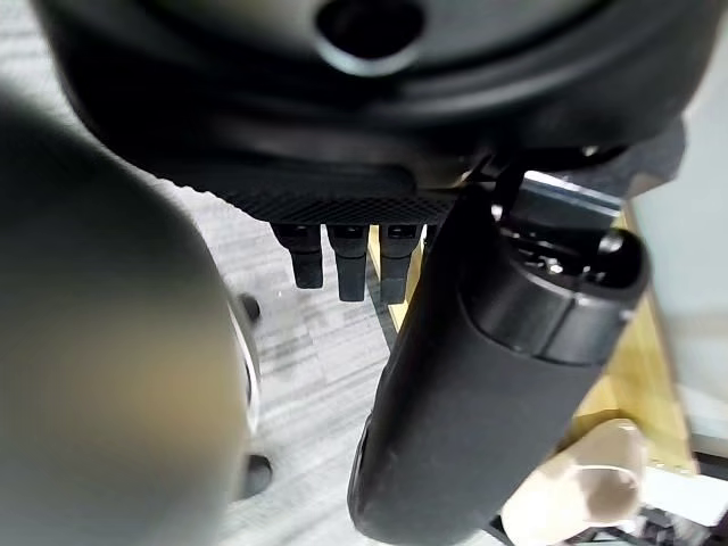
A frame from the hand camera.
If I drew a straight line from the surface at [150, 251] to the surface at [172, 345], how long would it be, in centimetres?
roughly 2.2 centimetres
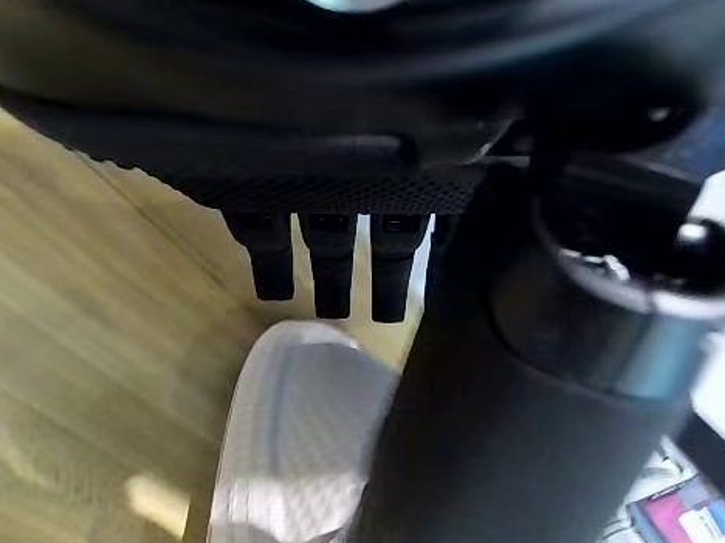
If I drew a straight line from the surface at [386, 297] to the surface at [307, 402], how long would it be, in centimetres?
roughly 5.3 centimetres
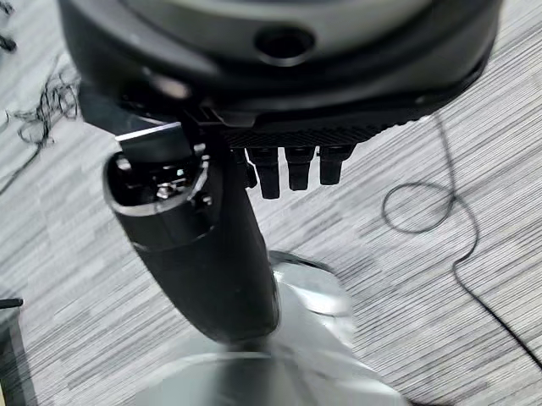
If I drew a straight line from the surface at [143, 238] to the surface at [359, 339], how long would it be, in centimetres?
roughly 65.6 centimetres
